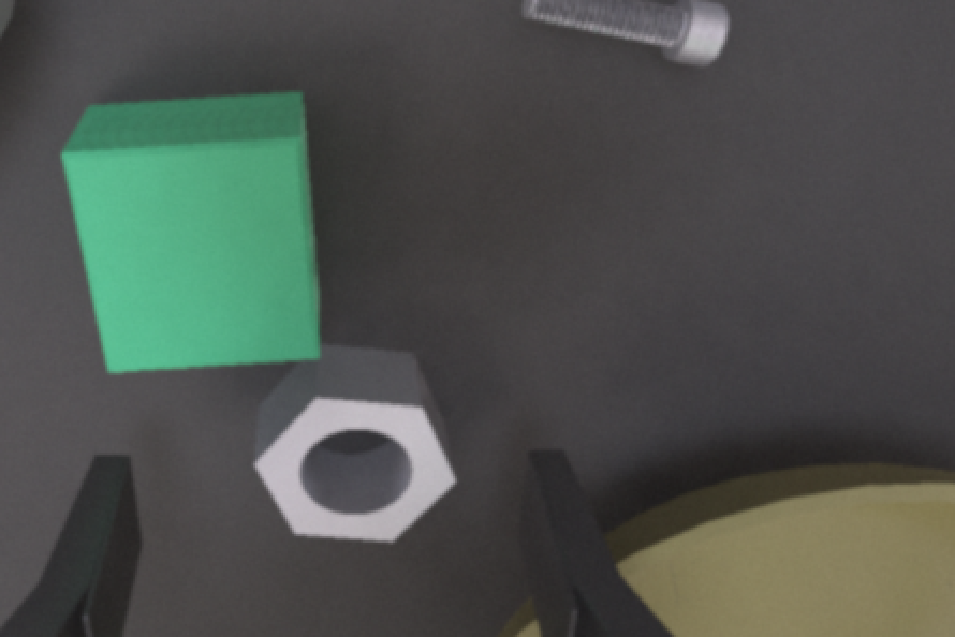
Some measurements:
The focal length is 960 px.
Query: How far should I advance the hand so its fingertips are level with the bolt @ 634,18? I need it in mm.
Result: 15mm
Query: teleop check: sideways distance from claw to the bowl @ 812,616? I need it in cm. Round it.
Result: 9cm right
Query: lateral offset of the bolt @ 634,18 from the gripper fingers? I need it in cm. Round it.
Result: 4cm right
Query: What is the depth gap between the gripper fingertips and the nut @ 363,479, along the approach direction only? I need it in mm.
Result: 13mm
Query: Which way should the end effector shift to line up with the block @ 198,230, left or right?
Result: left
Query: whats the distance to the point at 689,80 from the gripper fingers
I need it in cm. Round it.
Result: 7cm
